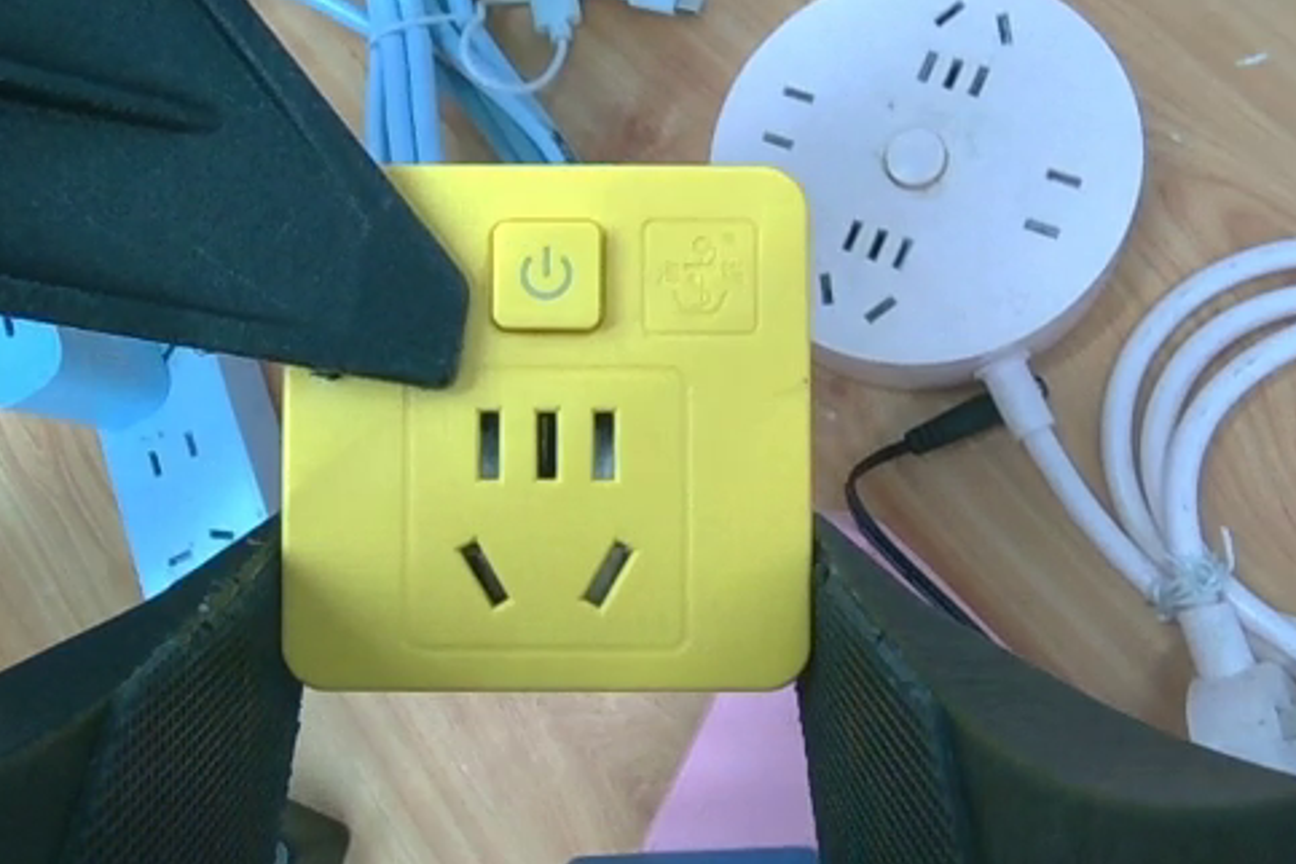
> Could the gripper sweep through the whole left half of the photo and hit the white round socket at (932, 95)?
no
> If the robot clears objects from right to left in the image, which does it pick first, the white round socket at (932, 95) or the yellow plastic cube socket at (543, 524)?
the white round socket
> Suppose the yellow plastic cube socket at (543, 524) and the white round socket at (932, 95) were aligned directly in front of the lens, one behind the other. Which would be hidden, the yellow plastic cube socket at (543, 524) or the white round socket at (932, 95)?
the white round socket
